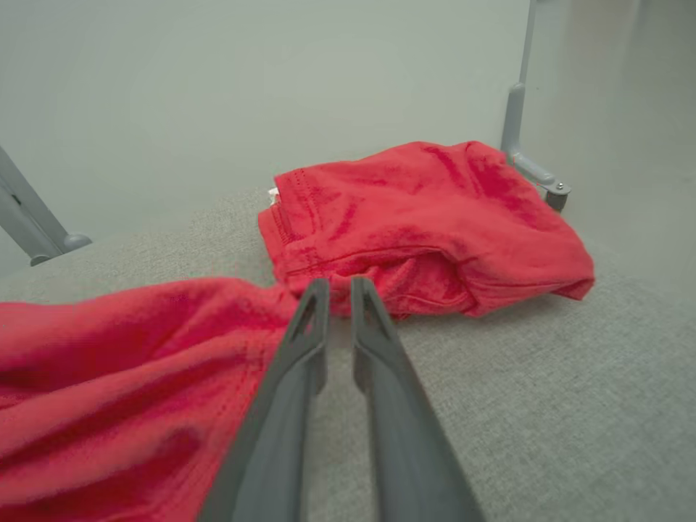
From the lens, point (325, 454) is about 0.15 metres away.
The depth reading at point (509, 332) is 0.19 metres.
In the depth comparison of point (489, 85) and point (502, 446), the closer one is point (502, 446).
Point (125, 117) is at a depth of 0.52 metres.
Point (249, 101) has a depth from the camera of 0.59 metres.
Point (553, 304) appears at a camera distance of 0.20 metres.
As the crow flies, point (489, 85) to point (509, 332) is 0.75 metres.
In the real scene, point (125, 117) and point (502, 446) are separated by 0.63 metres, point to point.
